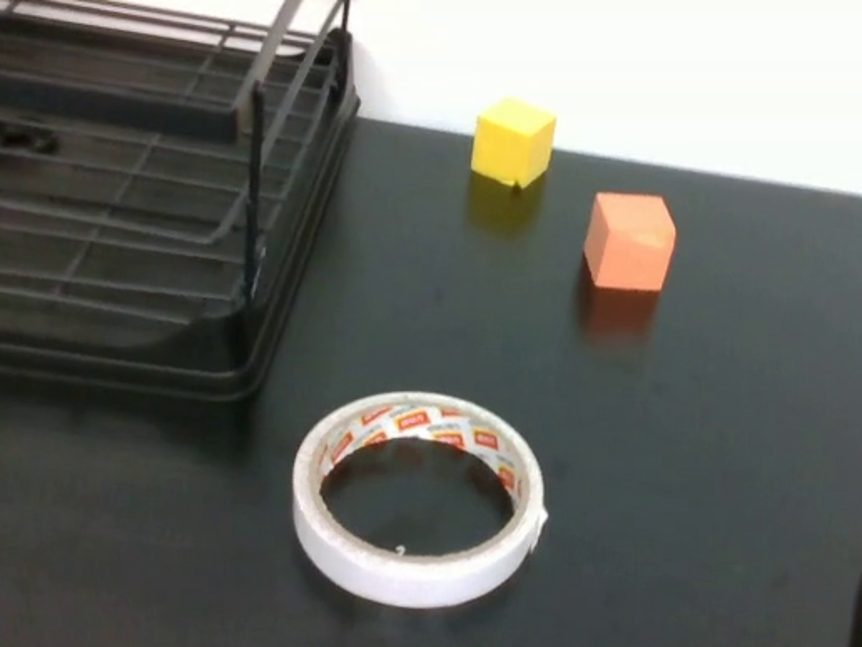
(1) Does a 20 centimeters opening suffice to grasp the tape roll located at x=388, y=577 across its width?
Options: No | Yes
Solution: Yes
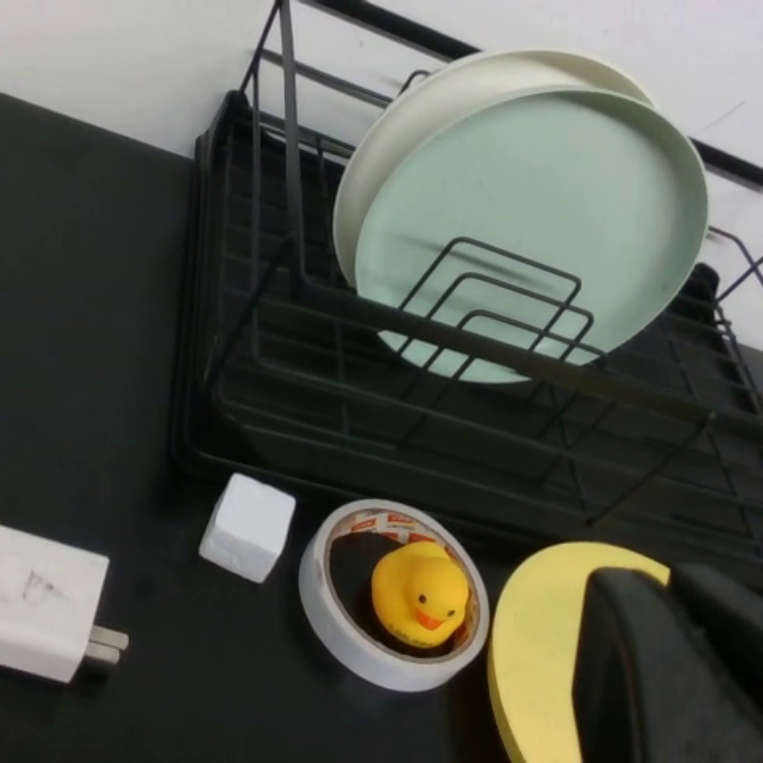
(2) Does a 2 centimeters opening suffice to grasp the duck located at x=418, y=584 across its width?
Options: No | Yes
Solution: No
